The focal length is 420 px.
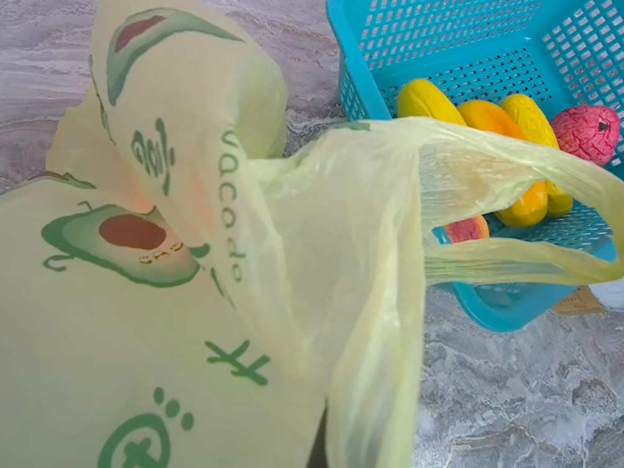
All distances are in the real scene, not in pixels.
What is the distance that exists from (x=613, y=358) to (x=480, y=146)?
37.8 cm

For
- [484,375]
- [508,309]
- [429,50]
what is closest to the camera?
[508,309]

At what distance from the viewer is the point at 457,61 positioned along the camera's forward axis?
43.7 cm

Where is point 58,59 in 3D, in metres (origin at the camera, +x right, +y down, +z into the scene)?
(-0.198, -0.130, 0.336)

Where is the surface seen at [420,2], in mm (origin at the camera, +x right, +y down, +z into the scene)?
(95, -189, 340)

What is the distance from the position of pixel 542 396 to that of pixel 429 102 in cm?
26.9

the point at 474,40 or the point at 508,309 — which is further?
the point at 474,40

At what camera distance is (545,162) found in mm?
159

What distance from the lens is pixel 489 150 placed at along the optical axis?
15.4 centimetres

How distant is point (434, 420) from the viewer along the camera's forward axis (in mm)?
350

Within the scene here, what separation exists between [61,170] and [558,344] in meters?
0.442

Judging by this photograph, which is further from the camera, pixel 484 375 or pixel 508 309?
pixel 484 375

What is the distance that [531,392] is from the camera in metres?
0.378

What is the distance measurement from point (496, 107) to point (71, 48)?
373 millimetres

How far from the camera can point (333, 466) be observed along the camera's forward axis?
0.078 meters

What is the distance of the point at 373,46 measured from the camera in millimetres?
363

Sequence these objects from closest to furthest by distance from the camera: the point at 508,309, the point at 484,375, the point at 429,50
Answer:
the point at 508,309, the point at 484,375, the point at 429,50

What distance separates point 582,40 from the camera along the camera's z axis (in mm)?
434

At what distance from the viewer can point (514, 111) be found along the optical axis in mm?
387

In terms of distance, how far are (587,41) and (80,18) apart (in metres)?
0.511

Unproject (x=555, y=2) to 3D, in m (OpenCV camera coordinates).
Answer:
(0.279, -0.247, 0.430)

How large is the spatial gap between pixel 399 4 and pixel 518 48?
0.226 metres
